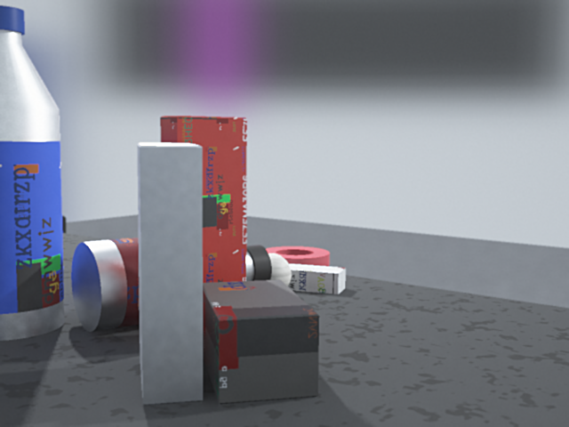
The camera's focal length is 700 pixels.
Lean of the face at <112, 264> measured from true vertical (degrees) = 37
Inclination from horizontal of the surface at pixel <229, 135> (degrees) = 90
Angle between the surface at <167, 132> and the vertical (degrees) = 0
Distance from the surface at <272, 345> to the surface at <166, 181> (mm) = 84
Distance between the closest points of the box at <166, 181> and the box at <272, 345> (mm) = 6
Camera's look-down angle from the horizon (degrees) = 6
